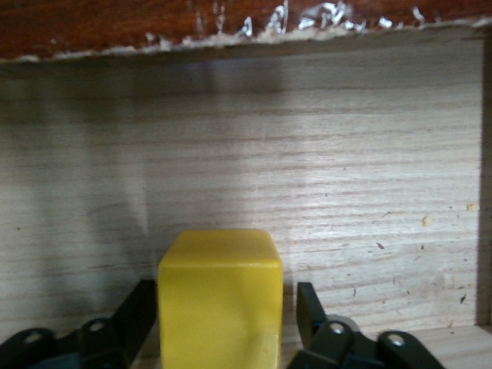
whats the distance to the yellow block near x=219, y=284 from the gripper fingers
I need it in millimeters. Digits only.
54
